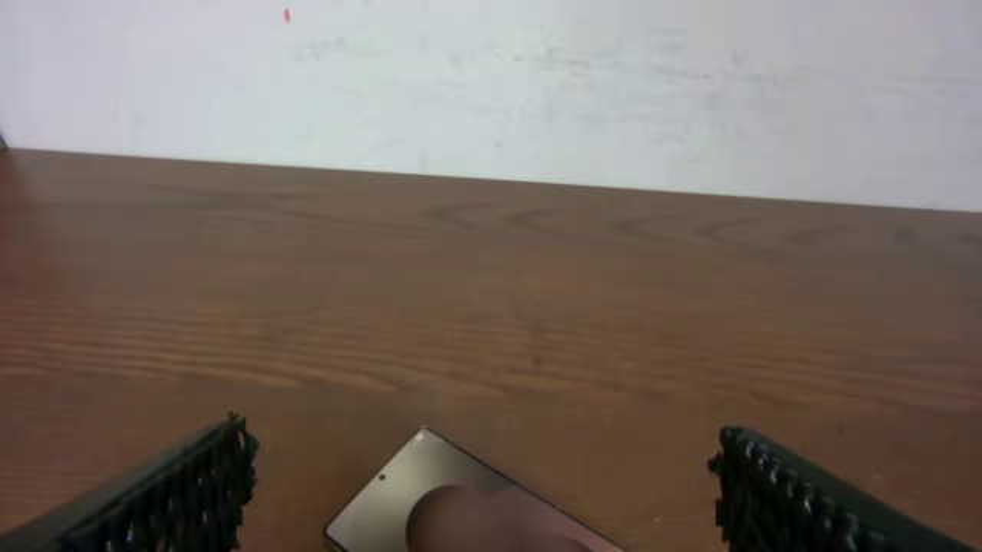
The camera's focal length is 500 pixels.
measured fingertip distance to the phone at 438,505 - 17.5 centimeters
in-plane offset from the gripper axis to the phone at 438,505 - left 2.8 centimeters; down 14.0 centimeters
